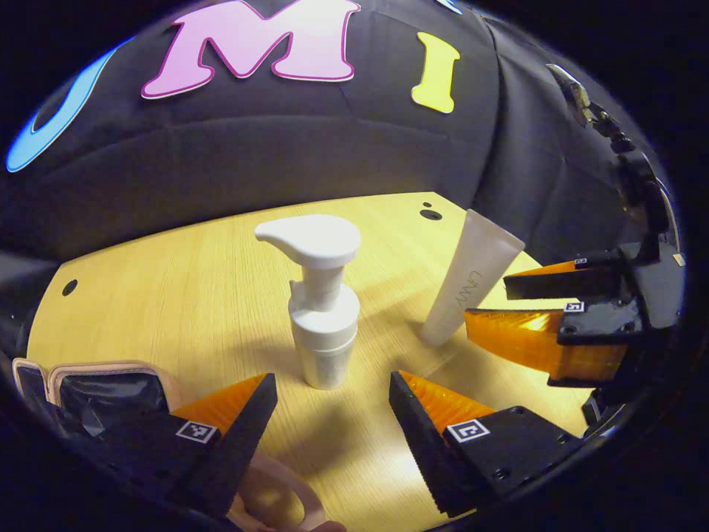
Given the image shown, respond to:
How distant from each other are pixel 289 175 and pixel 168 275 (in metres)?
0.30

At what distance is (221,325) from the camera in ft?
0.83

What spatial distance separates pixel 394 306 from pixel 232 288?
22.9 centimetres

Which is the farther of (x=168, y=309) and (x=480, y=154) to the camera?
(x=480, y=154)

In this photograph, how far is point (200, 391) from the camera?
0.578ft

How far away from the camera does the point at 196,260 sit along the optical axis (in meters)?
0.33

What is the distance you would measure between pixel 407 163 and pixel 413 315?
41.8 centimetres

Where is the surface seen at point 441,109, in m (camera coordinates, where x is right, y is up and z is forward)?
(0.221, 0.426, 0.424)

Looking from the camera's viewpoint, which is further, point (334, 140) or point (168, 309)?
point (334, 140)

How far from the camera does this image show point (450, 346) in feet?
0.87

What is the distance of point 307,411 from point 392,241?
34.4 centimetres

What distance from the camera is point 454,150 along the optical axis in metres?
0.55

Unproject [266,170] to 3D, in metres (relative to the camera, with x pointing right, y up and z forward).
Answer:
(-0.157, 0.201, 0.378)

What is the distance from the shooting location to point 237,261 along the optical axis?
0.34 metres

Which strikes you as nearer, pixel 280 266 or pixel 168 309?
pixel 168 309

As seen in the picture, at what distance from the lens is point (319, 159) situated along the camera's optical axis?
1.350 feet

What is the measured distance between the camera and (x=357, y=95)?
33.1 centimetres
